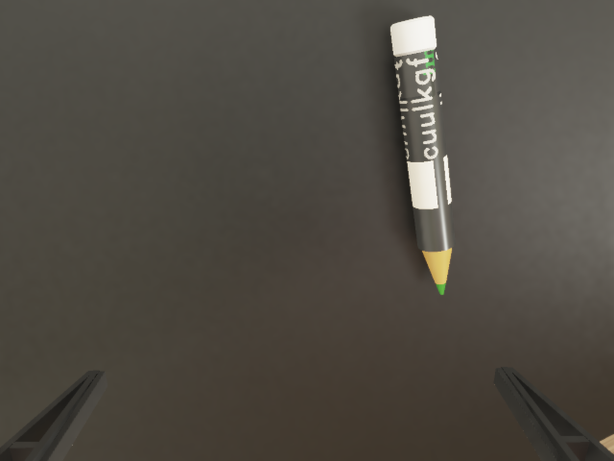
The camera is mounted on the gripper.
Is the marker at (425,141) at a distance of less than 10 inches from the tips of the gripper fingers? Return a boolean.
true

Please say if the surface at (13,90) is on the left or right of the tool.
left

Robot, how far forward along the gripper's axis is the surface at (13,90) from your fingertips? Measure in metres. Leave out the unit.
0.116

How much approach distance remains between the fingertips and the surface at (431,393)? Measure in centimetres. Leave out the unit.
11.5

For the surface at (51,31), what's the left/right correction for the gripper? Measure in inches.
left by 4.2

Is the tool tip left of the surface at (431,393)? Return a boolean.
true

